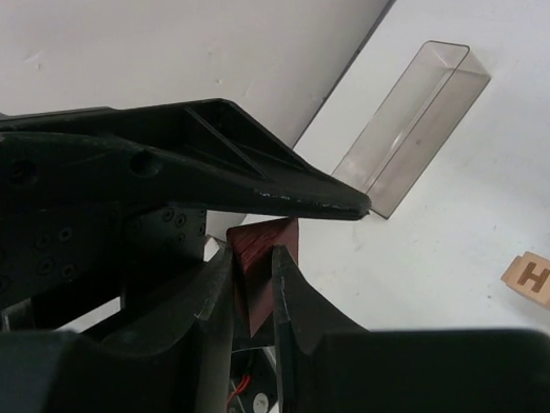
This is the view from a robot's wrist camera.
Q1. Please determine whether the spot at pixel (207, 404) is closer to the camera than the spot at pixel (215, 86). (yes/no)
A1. Yes

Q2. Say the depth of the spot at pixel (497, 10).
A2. 549 millimeters

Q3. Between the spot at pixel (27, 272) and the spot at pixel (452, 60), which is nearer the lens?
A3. The spot at pixel (27, 272)

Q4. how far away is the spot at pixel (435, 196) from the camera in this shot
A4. 507 millimeters

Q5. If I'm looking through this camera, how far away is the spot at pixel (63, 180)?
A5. 120 millimeters

